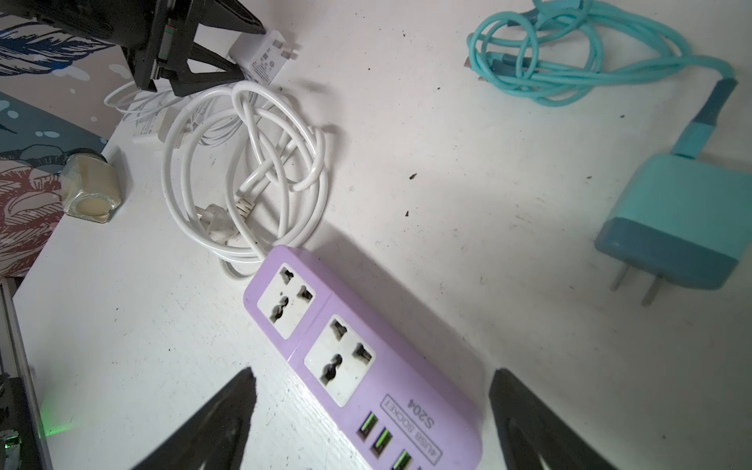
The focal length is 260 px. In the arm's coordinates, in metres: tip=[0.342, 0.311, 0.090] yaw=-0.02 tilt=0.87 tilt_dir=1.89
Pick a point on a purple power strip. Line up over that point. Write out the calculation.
Purple power strip: pixel (326, 337)
Going straight down, the gripper lands at: (409, 367)
Offset right in the image ≈ -0.048 m
Offset up in the image ≈ 0.013 m
Image right, in the arm's axes = (cos(yaw), sin(yaw)) = (cos(-0.02), sin(-0.02)) = (1.000, -0.020)
Image up, in the arm's axes = (-sin(yaw), cos(yaw)) = (0.020, 1.000)
Move = offset right × image right + offset up × image up = -0.048 × (1.000, -0.020) + 0.013 × (0.020, 1.000) = (-0.048, 0.014) m
New position = tip + move = (0.342, 0.311) + (-0.048, 0.014) = (0.294, 0.325) m
Distance to move = √((-0.048)² + 0.014²) = 0.050 m
Already lined up (within 0.02 m)? 0.050 ≥ 0.02, so no
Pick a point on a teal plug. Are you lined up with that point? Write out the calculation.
Teal plug: pixel (676, 228)
Going straight down, the gripper lands at: (409, 367)
Offset right in the image ≈ 0.120 m
Offset up in the image ≈ 0.056 m
Image right, in the arm's axes = (cos(yaw), sin(yaw)) = (cos(-0.02), sin(-0.02)) = (1.000, -0.020)
Image up, in the arm's axes = (-sin(yaw), cos(yaw)) = (0.020, 1.000)
Move = offset right × image right + offset up × image up = 0.120 × (1.000, -0.020) + 0.056 × (0.020, 1.000) = (0.121, 0.054) m
New position = tip + move = (0.342, 0.311) + (0.121, 0.054) = (0.463, 0.365) m
Distance to move = √(0.121² + 0.054²) = 0.133 m
Lined up (within 0.02 m)? 0.133 ≥ 0.02, so no
